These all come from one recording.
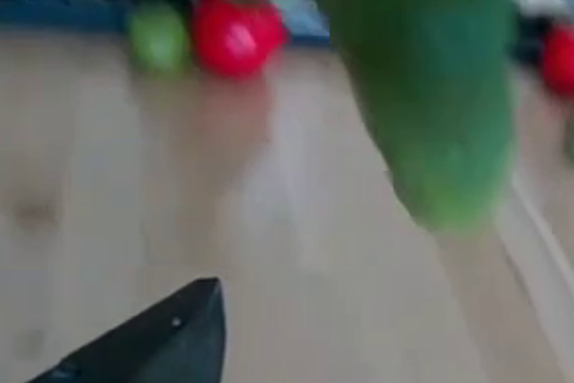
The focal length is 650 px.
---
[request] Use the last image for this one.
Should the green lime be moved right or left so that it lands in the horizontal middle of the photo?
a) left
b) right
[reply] b) right
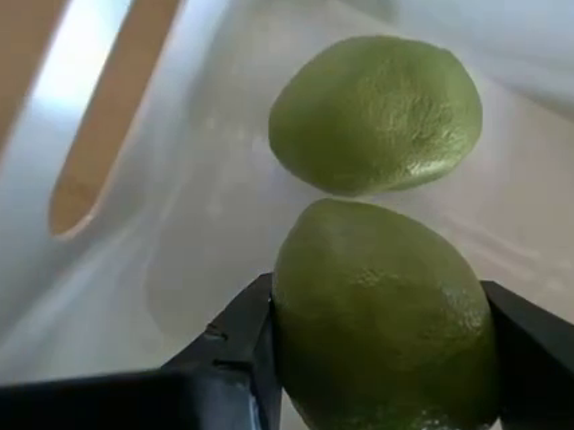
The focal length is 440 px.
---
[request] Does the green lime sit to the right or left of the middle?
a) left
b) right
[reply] b) right
